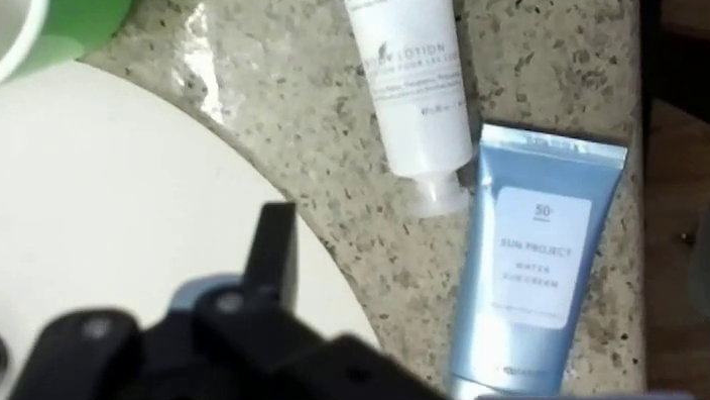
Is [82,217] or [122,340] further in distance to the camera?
[82,217]

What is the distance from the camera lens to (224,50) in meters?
0.275

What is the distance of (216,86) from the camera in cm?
27.9

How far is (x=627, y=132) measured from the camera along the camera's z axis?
0.899 ft

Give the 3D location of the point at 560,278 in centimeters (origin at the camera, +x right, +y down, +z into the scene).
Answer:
(7.6, 2.9, 27.6)

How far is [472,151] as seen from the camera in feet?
0.861

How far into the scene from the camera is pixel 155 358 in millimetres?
113

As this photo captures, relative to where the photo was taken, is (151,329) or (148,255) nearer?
(151,329)

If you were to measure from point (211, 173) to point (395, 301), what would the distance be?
3.52 inches

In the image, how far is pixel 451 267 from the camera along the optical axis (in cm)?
29.4

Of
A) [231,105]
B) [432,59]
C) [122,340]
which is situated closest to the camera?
[122,340]

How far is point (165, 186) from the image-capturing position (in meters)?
0.293

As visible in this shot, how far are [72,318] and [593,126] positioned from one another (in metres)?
0.214

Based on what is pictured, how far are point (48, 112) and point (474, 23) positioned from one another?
17.0cm

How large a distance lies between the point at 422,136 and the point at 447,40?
3.4cm

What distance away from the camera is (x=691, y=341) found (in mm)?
1225

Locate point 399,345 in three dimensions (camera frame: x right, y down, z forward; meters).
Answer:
(0.018, 0.059, 0.306)

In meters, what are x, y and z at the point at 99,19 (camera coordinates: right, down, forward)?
(-0.083, -0.058, 0.236)

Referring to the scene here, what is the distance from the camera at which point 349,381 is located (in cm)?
9.2

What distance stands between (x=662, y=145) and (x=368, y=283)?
3.123 ft

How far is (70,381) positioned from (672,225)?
119.4cm

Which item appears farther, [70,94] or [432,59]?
[70,94]

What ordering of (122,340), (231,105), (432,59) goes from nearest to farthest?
(122,340), (432,59), (231,105)
